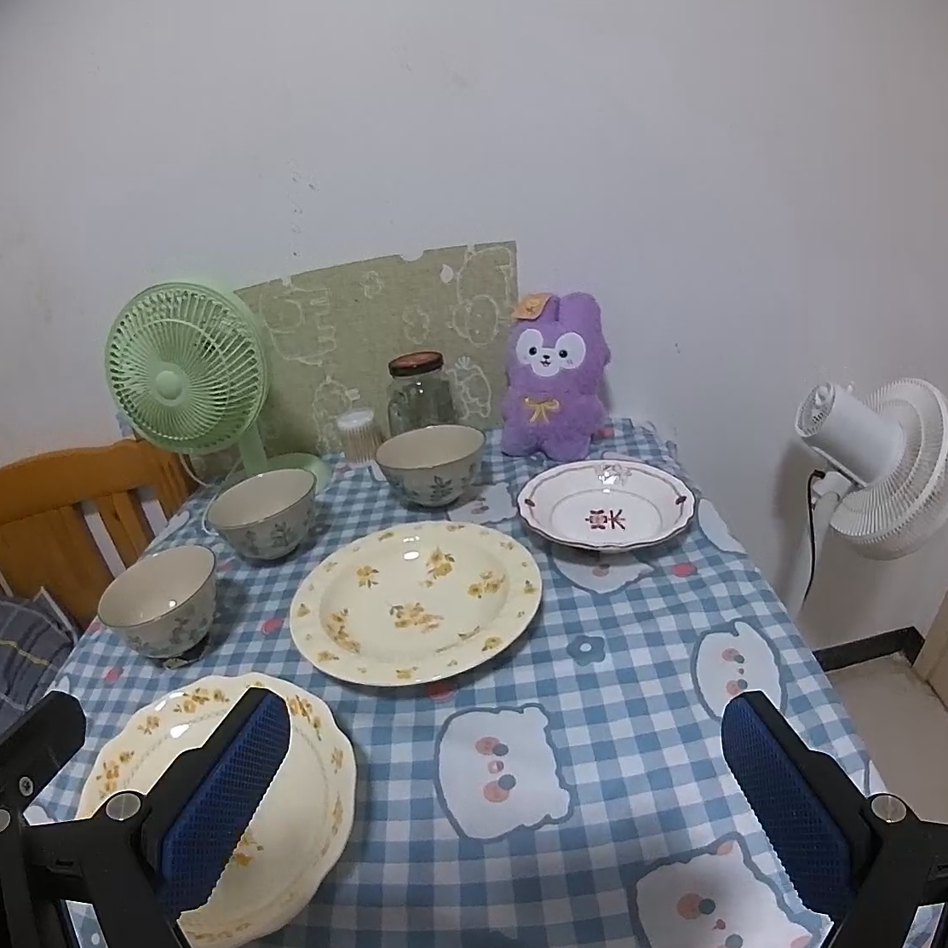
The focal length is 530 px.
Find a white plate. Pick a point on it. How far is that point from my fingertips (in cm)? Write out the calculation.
Where the fingertips would meet: at (508, 689), depth ≈ 12.9 cm
White plate: at (591, 503), depth ≈ 55.8 cm
Ahead = object depth - fingertip depth = 55.8 - 12.9 = 42.9 cm
Right of the fingertips ≈ 9.2 cm
Down from the fingertips ≈ -8.0 cm
Distance = √(ahead² + right² + down²) = √(42.9² + 9.2² + (-8.0)²) = 44.6 cm
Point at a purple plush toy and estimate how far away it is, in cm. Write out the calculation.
Position in the image: (558, 353)
Edges: (508, 373), (600, 378)
Size in pixels = √((600 - 508)² + (378 - 373)²) = 92 px
Actual size ≈ 11.9 cm
Distance = focal length · actual size / size in pixels = 530 · 11.9 / 92 = 68.6 cm
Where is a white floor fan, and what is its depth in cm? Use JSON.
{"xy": [893, 450], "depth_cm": 58.8}
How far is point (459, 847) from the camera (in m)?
0.265
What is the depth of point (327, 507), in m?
0.630
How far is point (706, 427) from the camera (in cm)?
78.8
